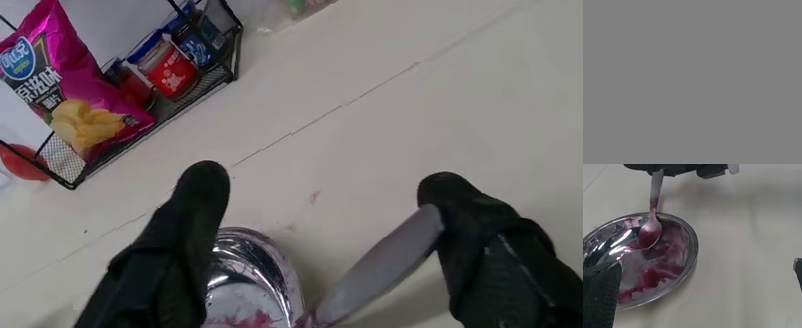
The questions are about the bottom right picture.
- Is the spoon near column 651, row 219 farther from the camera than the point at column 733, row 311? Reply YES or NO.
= YES.
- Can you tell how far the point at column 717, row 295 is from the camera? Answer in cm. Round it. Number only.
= 23
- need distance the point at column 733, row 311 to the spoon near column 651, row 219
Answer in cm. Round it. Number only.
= 15
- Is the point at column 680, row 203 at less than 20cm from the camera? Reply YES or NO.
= NO.
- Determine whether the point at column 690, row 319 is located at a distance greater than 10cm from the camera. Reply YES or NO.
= YES.
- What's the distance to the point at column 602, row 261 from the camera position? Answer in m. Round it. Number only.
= 0.28
